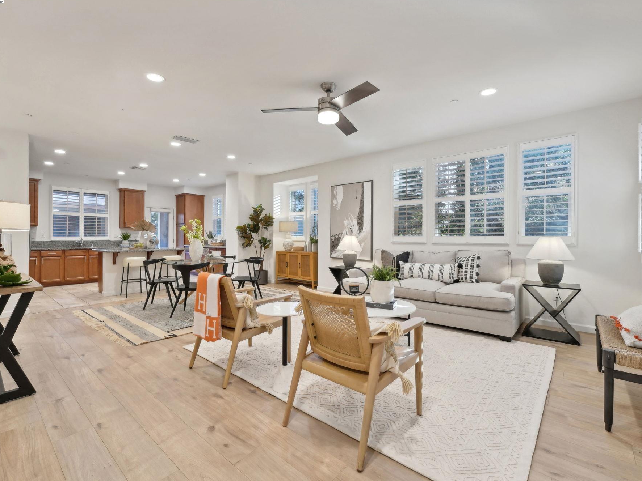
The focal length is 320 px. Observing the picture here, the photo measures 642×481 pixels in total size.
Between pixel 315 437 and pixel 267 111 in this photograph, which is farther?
pixel 267 111

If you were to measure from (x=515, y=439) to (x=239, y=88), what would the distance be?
3.67m

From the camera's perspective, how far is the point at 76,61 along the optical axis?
9.33 feet

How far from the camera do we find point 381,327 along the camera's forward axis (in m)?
1.71

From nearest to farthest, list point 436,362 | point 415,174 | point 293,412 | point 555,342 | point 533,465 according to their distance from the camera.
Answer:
point 533,465, point 293,412, point 436,362, point 555,342, point 415,174

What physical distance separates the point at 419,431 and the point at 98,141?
596cm

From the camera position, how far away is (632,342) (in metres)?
1.96

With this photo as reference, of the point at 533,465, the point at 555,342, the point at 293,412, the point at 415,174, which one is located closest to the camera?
the point at 533,465

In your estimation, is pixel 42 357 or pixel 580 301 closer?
pixel 42 357

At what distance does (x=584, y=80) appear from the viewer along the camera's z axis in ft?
10.1

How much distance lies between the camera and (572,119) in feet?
12.6

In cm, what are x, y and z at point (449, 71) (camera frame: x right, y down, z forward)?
(120, -157, 294)

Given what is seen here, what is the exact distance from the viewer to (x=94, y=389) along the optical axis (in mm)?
2446

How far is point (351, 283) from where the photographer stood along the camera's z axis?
4.15 meters

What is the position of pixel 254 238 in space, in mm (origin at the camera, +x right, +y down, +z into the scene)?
(-1615, -40, 7905)

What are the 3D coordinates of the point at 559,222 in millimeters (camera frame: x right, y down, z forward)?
(3010, -230, 3925)

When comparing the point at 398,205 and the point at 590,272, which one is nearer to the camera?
the point at 590,272

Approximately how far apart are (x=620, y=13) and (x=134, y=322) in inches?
221

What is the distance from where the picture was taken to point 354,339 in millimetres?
1706

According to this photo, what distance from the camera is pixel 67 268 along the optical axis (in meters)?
7.61

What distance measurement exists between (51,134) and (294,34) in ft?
14.6

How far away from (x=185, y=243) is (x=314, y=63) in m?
8.76

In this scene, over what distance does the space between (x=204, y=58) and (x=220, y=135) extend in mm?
2130
